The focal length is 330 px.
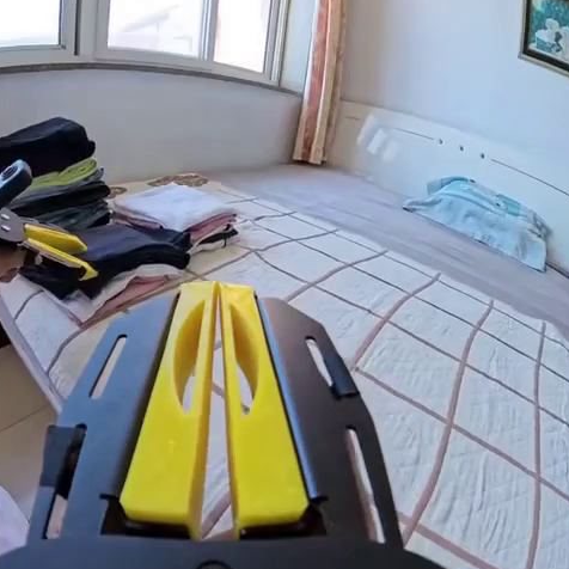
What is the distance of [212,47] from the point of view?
1.587m

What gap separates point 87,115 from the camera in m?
1.063

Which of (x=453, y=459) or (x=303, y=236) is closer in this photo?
(x=453, y=459)

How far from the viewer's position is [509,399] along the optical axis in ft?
1.762

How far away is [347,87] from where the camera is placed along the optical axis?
2.207 meters

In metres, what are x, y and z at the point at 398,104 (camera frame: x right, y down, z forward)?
(0.797, -1.207, 2.068)

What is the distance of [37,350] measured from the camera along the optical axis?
18.62 inches

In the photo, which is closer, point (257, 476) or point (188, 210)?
point (257, 476)

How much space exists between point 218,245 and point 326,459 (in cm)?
79.9

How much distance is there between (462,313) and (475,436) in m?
0.416

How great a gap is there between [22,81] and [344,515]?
1371 millimetres

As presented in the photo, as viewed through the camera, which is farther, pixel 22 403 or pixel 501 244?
pixel 501 244

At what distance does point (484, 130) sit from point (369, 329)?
6.333ft

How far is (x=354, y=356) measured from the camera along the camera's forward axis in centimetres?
55.0

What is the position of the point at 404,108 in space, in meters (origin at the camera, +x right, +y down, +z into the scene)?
(0.832, -1.177, 2.057)

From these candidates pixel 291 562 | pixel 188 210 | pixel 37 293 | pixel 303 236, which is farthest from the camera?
pixel 303 236

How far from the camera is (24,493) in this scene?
2.064 feet

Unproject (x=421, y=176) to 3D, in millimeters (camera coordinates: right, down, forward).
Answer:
(901, -708, 2081)

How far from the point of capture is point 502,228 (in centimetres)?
155.7

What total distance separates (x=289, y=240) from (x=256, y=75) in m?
1.639

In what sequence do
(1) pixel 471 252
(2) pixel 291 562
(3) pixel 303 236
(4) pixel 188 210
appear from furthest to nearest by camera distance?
(1) pixel 471 252 → (3) pixel 303 236 → (4) pixel 188 210 → (2) pixel 291 562

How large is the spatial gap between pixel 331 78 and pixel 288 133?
18.15 inches

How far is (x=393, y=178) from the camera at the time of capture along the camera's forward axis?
2.177 meters
